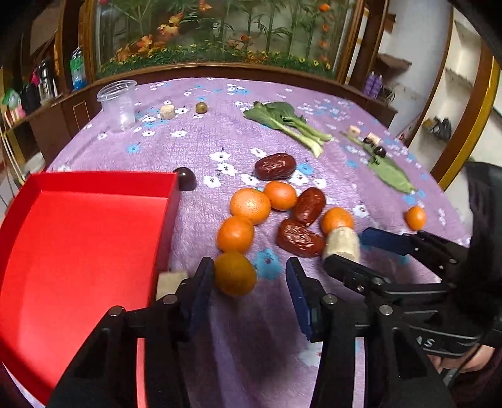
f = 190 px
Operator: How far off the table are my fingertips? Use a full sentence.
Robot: The tool tip's height over the table is 2.3 cm.
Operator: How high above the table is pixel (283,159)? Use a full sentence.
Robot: Pixel (283,159) is 2.3 cm above the table.
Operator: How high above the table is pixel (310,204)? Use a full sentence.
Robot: Measured up from the table, pixel (310,204) is at 2.1 cm.
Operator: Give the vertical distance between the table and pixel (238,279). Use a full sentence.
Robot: Measured up from the table, pixel (238,279) is at 2.5 cm.
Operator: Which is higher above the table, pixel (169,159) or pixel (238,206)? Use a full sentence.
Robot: Of pixel (169,159) and pixel (238,206), pixel (238,206) is higher.
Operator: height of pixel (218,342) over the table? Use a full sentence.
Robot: Pixel (218,342) is 0.0 cm above the table.
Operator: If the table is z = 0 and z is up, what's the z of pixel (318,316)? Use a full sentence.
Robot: Pixel (318,316) is 6.7 cm above the table.
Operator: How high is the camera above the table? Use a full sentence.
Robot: The camera is 14.5 cm above the table.
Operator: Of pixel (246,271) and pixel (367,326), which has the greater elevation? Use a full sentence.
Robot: Of pixel (246,271) and pixel (367,326), pixel (367,326) is higher.
